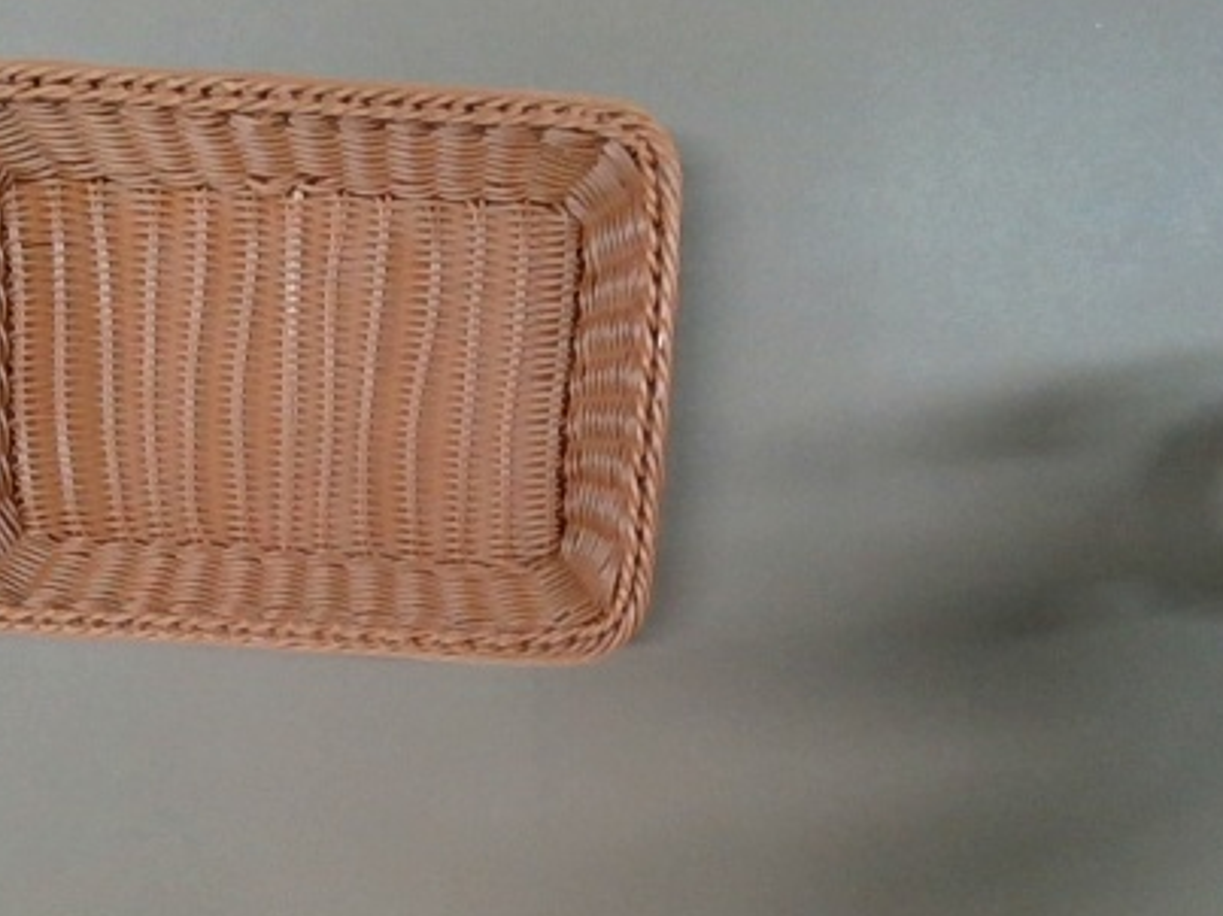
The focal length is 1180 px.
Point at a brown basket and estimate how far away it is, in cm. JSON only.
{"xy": [268, 359], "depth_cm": 57.2}
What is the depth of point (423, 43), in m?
0.545
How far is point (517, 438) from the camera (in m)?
0.581
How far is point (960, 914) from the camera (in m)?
0.635
